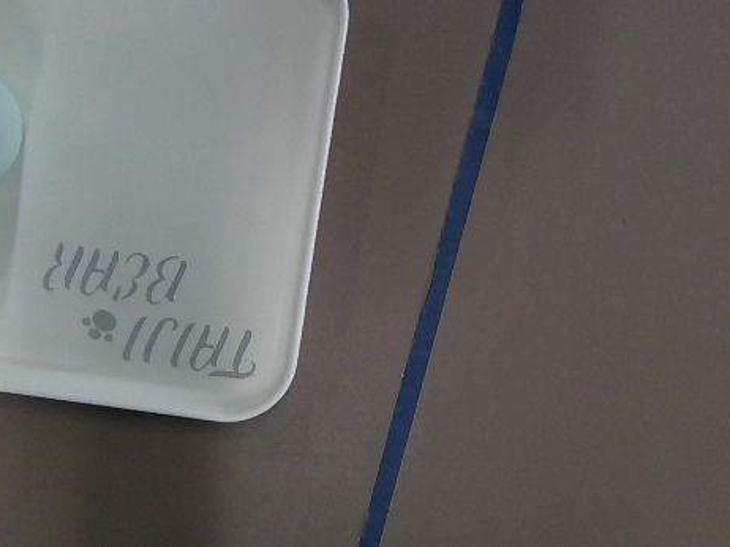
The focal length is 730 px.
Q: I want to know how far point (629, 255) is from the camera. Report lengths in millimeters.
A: It's 360 millimeters away.
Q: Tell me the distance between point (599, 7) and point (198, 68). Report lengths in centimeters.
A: I'd say 18.8 centimeters.
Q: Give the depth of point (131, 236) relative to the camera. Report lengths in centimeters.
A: 34.2 centimeters, roughly.
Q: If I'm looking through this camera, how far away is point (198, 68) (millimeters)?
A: 330 millimeters, roughly.
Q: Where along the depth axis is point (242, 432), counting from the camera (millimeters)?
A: Depth: 363 millimeters.
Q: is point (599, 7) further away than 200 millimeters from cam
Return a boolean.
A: true
